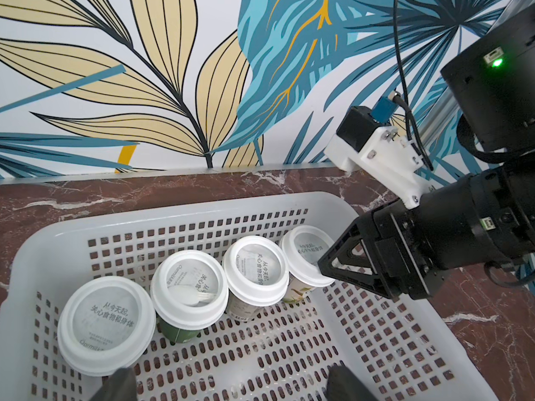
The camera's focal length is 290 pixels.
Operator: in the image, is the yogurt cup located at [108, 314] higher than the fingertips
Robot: yes
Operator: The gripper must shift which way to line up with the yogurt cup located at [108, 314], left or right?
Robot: left
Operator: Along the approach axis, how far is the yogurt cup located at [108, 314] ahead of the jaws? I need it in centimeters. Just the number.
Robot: 11
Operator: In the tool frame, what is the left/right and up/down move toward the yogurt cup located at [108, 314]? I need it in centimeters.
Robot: 10 left, 8 down
